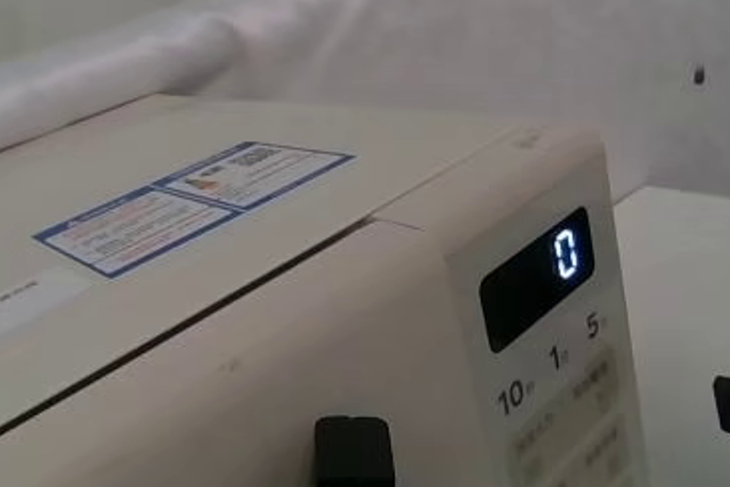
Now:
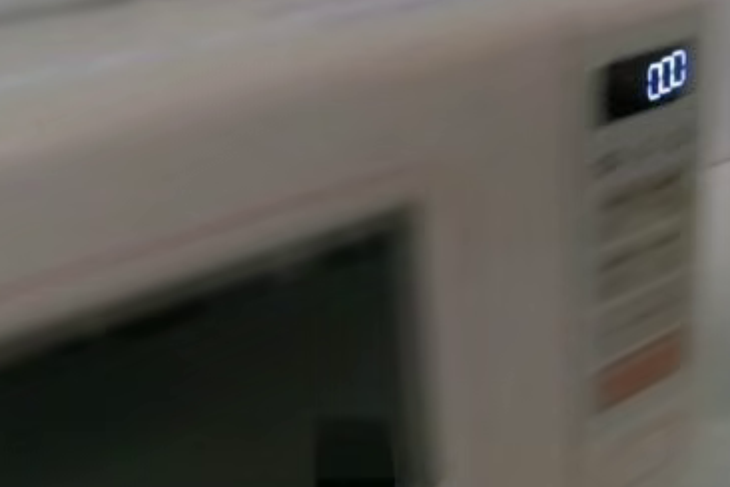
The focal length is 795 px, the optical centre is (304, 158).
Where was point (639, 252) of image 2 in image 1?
[574, 477]
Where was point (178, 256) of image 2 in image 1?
out of view
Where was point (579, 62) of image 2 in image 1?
[456, 285]
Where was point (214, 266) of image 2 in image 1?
out of view
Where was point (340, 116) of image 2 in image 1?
out of view
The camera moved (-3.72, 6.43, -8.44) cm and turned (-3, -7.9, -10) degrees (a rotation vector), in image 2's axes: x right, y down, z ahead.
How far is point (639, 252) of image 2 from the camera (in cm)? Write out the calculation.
Match in image 1: (574, 477)
Lens distortion: small
Without the rotation = (574, 477) rotated by (3, 7.9, 10) degrees = (636, 498)
Parallax in y = 498 - 252 = 246 px
Pixels from centre = 498 - 158 = 340 px
Depth = (focal length × move down - pixels from centre × move ahead) / parallax = (795 × 6.43 - 340 × (-8.44)) / 246 = (5111.85 - (-2869.6)) / 246 = 7981.45 / 246 = 32.4 cm
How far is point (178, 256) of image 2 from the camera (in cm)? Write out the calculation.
Match in image 1: out of view, so can't triangulate
Depth ≈ 22.0 cm
